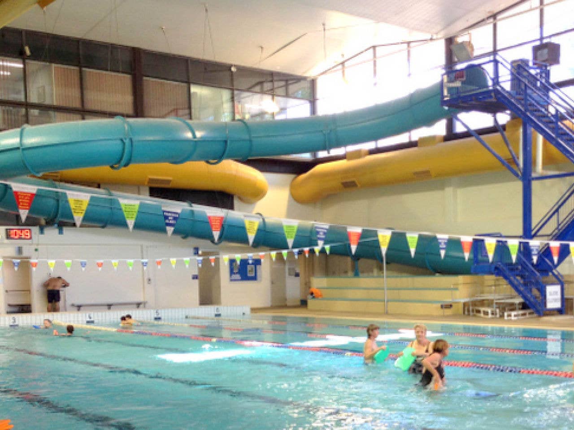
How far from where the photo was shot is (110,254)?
2011 cm

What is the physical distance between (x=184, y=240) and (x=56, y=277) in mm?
4106

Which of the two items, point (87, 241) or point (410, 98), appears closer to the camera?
point (410, 98)

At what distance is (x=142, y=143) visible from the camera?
12781mm

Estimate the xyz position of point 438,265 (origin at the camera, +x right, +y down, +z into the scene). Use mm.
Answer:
(4032, 1356, 18359)

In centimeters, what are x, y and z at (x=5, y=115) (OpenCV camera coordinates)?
(-738, -260, 1806)

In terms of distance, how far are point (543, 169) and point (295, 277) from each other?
32.5ft

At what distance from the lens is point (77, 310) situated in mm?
19594

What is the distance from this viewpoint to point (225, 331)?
48.8 ft

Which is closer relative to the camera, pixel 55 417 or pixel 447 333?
pixel 55 417

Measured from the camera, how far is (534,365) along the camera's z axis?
8.99 metres

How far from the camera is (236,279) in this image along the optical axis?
22547 millimetres

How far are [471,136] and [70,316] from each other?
11645 millimetres

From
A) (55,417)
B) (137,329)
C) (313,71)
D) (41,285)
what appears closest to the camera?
(55,417)

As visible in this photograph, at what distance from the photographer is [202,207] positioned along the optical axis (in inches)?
765

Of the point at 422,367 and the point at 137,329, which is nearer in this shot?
the point at 422,367

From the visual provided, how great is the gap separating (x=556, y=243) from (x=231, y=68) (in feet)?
41.0

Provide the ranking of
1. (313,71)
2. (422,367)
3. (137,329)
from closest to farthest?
(422,367) → (137,329) → (313,71)

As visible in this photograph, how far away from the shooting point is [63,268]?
19438 mm

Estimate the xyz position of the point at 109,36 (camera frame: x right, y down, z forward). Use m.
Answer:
(-5.04, -5.07, 19.53)

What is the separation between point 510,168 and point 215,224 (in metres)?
6.43

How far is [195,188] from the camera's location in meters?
20.3

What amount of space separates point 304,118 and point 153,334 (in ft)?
18.6
